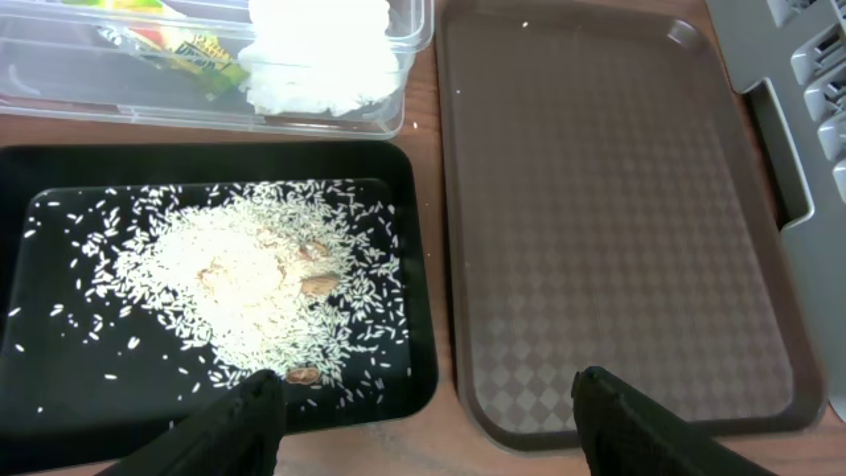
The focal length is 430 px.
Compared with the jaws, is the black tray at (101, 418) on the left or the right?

left

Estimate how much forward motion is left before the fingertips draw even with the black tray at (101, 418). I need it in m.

approx. 0.107 meters

